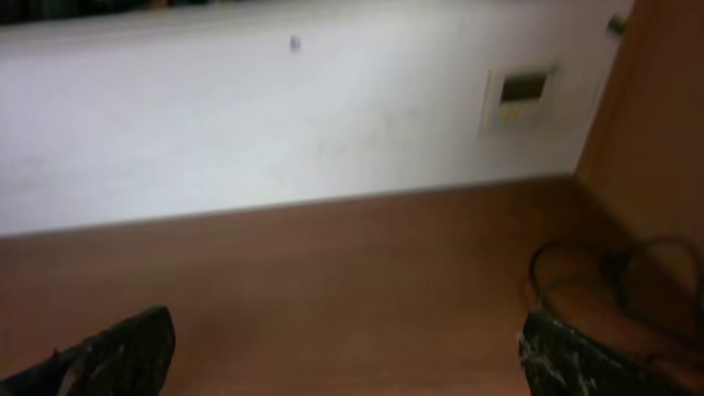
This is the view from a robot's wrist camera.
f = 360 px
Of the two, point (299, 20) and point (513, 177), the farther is point (513, 177).
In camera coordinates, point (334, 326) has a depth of 56cm.
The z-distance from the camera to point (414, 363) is 50cm.
